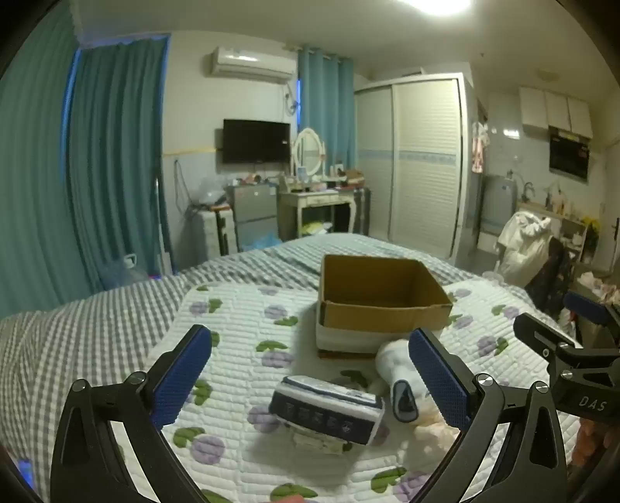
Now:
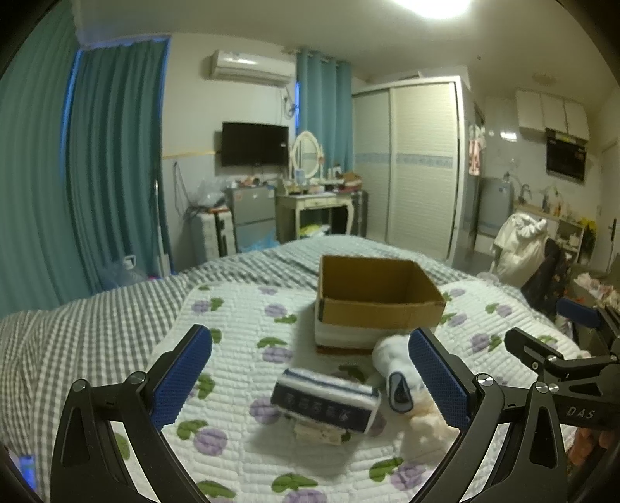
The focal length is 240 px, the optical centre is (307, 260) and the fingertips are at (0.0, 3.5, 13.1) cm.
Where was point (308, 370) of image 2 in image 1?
[308, 378]
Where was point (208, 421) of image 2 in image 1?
[205, 428]
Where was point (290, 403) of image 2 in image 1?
[289, 413]
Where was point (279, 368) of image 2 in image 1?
[279, 374]
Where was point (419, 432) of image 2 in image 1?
[424, 442]
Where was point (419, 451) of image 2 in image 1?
[423, 461]
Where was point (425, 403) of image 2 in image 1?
[430, 412]
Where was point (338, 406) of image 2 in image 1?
[340, 417]
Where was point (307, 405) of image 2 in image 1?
[307, 415]
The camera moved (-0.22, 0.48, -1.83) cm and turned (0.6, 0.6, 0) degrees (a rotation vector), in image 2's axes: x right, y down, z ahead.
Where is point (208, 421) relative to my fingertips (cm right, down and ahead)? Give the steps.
Match in image 1: (205, 428)
Lens distortion: too large to triangulate
Depth by eye ≈ 25.0 cm
Right of the camera ≈ -13.4 cm
Down from the camera ≈ 21.8 cm
From the fingertips = (right, down, depth) - fingertips = (-13.4, 21.8, 25.0) - (0.0, 3.5, 13.1) = (-13.4, 18.3, 11.9) cm
Is that point where the fingertips would close? no
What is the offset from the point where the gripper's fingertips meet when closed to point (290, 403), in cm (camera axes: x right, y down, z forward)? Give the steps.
Match in image 1: (289, 413)
Lens distortion: too large to triangulate
Depth by eye ≈ 22.9 cm
Right of the camera ≈ -1.9 cm
Down from the camera ≈ 15.8 cm
From the fingertips = (right, down, depth) - fingertips = (-1.9, 15.8, 22.9) - (0.0, 3.5, 13.1) = (-1.9, 12.3, 9.8) cm
Is that point where the fingertips would close? no
